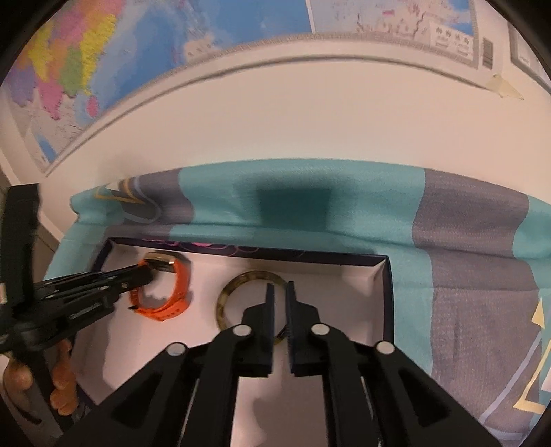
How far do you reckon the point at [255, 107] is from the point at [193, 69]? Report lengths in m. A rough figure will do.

0.07

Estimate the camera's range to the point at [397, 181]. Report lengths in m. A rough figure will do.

0.16

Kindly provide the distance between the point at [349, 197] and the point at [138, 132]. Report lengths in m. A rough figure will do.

0.25

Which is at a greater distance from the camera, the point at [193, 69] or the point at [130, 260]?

point at [130, 260]

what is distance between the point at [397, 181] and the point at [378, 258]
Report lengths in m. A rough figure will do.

0.08

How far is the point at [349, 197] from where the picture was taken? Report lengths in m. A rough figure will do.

0.18

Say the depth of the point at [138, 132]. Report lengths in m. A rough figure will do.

0.19

